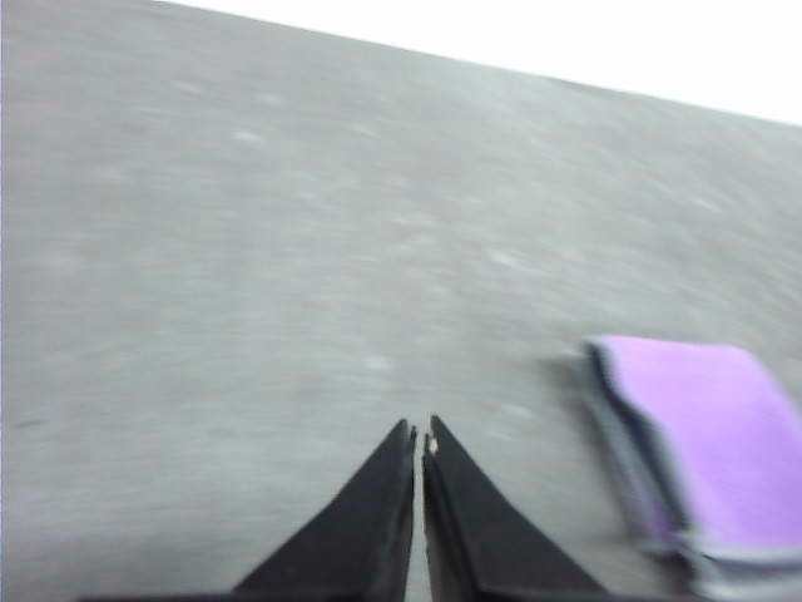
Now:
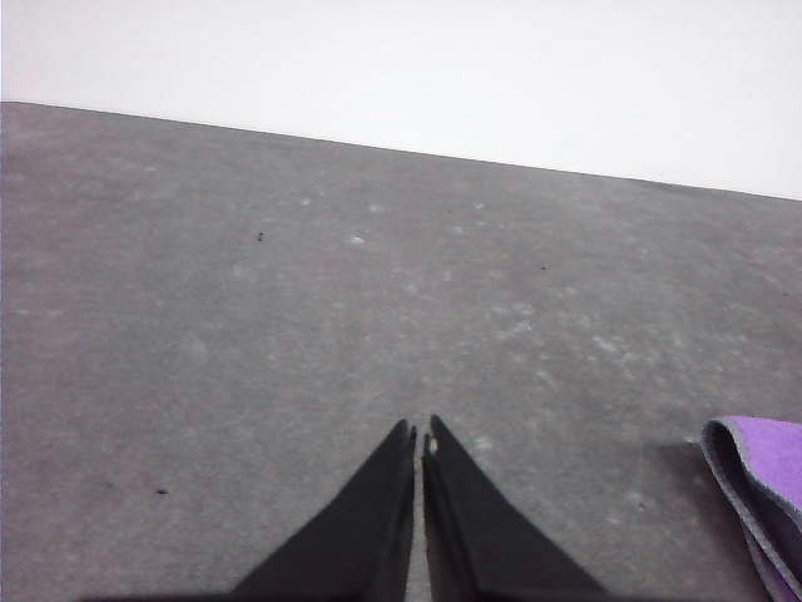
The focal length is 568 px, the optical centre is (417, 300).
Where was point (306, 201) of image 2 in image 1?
[188, 87]
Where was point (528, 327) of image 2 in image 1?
[427, 240]
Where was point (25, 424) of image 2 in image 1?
out of view
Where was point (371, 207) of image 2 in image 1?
[263, 97]
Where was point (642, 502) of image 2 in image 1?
[523, 415]
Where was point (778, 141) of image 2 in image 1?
[687, 43]
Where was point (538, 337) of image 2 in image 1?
[438, 251]
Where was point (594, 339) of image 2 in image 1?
[492, 252]
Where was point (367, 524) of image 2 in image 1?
on the gripper
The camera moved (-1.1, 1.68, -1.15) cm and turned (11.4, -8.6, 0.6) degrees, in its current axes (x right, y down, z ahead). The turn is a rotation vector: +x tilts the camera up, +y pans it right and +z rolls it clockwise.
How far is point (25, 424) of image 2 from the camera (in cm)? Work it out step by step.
In image 1: out of view, so can't triangulate
Depth ≈ 26.4 cm
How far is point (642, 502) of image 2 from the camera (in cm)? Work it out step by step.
In image 1: (523, 415)
Lens distortion: small
Corrected for the turn = (523, 415) rotated by (-11.4, 8.6, -0.6) degrees = (627, 546)
Parallax in y = 546 − 502 = 44 px
Pixels from centre = 546 − 300 = 246 px
Depth = (focal length × move down − pixels from centre × move ahead) / parallax = (568 × 1.68 − 246 × (-1.15)) / 44 = (954.24 − (-282.9)) / 44 = 1237.14 / 44 = 28.1 cm
